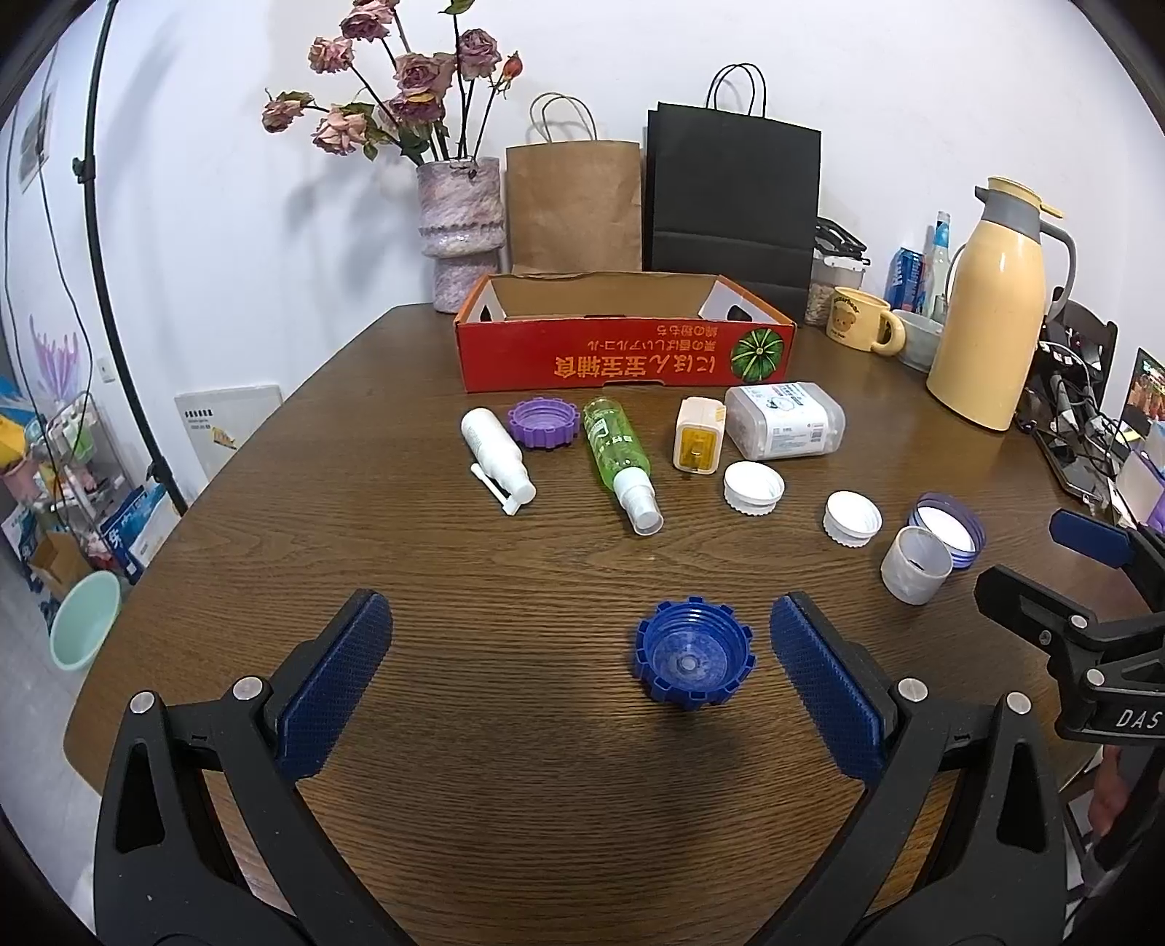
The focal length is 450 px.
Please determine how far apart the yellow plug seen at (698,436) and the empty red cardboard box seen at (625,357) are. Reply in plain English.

The 3D distance between the yellow plug and the empty red cardboard box comes to 5.5 inches.

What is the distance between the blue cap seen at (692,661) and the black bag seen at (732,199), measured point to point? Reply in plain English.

A string stretched from the blue cap seen at (692,661) to the black bag seen at (732,199) would measure 23.5 inches.

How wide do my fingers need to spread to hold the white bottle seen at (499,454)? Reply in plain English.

The real-world width of the white bottle seen at (499,454) is close to 1.1 inches.

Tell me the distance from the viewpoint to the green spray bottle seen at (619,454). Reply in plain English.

Measured from the camera, the green spray bottle seen at (619,454) is 11.0 inches away.

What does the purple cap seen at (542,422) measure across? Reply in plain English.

The width across the purple cap seen at (542,422) works out to 2.1 inches.

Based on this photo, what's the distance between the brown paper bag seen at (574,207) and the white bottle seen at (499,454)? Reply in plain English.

The estimated distance from the white bottle seen at (499,454) to the brown paper bag seen at (574,207) is 18.8 inches.

